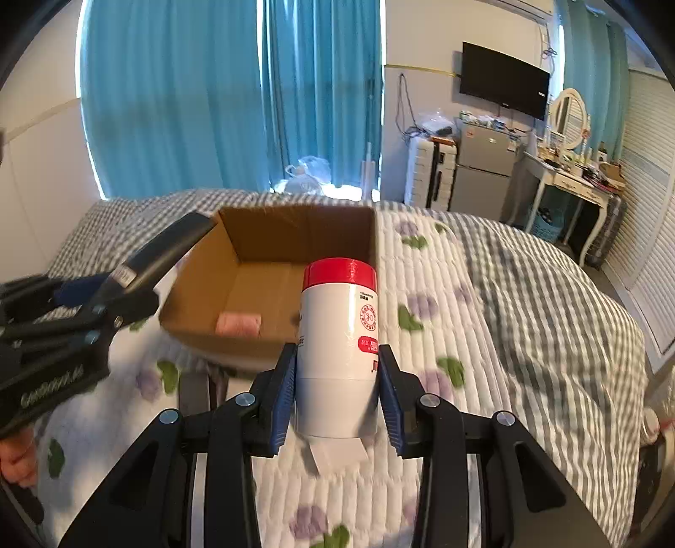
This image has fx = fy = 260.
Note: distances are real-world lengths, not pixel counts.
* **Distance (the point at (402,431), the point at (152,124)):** 1426mm
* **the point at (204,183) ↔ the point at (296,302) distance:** 1342mm
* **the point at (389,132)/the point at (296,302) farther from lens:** The point at (389,132)
